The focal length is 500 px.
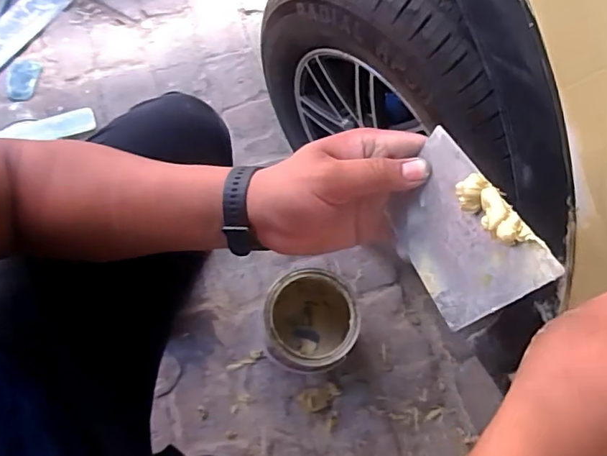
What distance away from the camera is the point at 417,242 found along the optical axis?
33.2 cm

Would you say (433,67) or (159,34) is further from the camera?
(159,34)

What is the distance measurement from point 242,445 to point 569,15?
801mm

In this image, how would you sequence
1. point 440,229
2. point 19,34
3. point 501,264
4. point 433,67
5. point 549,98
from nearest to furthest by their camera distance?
point 501,264, point 440,229, point 549,98, point 433,67, point 19,34

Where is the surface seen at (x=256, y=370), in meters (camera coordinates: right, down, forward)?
(-0.088, 0.263, 0.911)

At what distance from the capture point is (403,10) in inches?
21.18

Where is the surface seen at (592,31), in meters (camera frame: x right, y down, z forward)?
(0.182, -0.123, 0.316)

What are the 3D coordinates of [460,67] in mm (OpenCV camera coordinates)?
(165, -168, 525)

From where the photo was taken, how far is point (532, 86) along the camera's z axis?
0.375 m

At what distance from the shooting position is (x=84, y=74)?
3.623 feet

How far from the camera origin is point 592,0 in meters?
0.309

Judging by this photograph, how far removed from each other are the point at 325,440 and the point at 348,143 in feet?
2.249

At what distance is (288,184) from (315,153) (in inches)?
1.11

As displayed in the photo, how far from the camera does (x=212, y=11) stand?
1199 millimetres

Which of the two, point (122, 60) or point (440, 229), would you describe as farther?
point (122, 60)

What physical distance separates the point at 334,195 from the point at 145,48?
980 millimetres

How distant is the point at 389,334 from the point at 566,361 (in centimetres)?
71.9

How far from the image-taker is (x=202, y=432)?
868 mm

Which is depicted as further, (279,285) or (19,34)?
(19,34)

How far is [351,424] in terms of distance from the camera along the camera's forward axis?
2.909ft

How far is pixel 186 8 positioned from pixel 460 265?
112.1 cm

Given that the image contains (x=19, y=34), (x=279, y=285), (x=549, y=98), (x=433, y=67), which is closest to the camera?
(x=549, y=98)

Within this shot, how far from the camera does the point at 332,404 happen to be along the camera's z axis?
0.903 m
